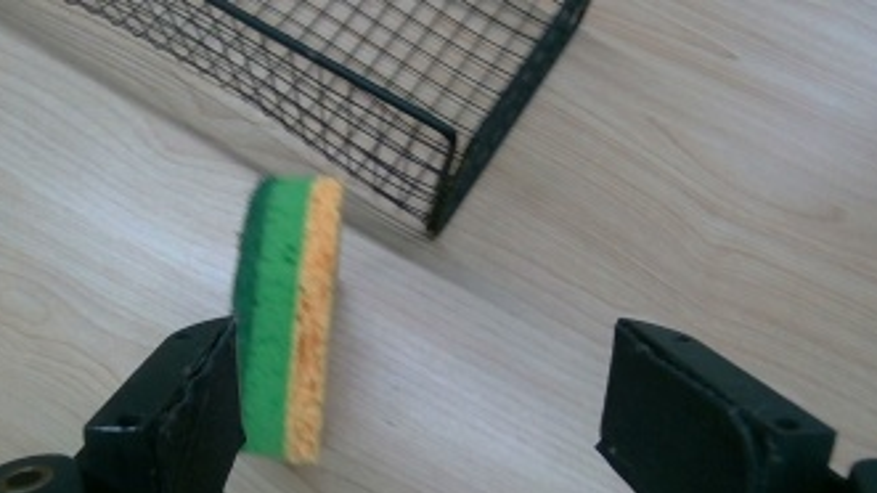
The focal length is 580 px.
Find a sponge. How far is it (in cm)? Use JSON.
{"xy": [290, 319], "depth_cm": 14.5}
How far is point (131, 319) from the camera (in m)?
0.248
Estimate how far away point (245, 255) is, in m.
0.152
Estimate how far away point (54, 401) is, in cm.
23.8
